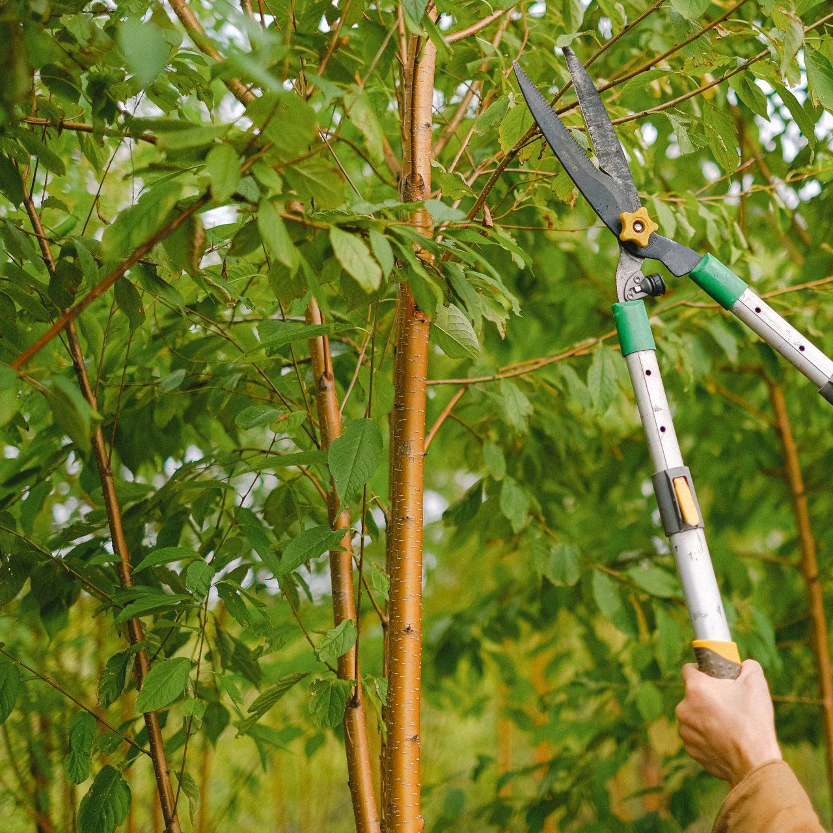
**Question:** Point (409, 414) to the hedge shears @ (771, 329), how far? Use millimetres. Digits only.
**Answer:** 377

**Question:** The metal shear blade @ (610, 170) to the green leaf @ (355, 457), how far? Use millimetres. Digits only.
**Answer:** 385

**Question:** Point (737, 672) to point (698, 577), how far? Use millimetres. Digits only.
**Answer:** 89

**Question:** So how far away from us is the metal shear blade @ (610, 170) in this picture? Use millimetres. Digits only.
**Answer:** 1106

**Question:** Looking at this photo, what's the depth of the hedge shears? Use millimetres. Digits only.
**Answer:** 1072

**Question:** please estimate depth for point (409, 414)
Use millimetres. Digits only.
**Answer:** 1148

**Question:** How far back from the lens is point (10, 75)? Use millimetres. Digits only.
**Answer:** 807

**Question:** please estimate depth for the green leaf @ (355, 457)
Use millimetres. Digits only.
**Answer:** 1005

